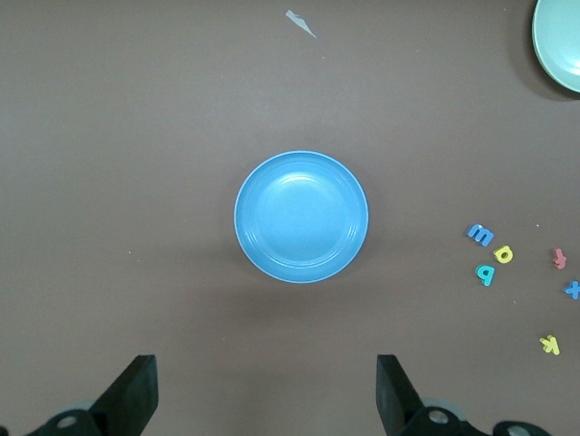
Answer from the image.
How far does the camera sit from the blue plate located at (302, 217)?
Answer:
Roughly 56.4 cm.
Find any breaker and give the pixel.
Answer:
I can't find the breaker in this picture.
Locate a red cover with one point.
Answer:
This image doesn't seem to have a red cover in it.
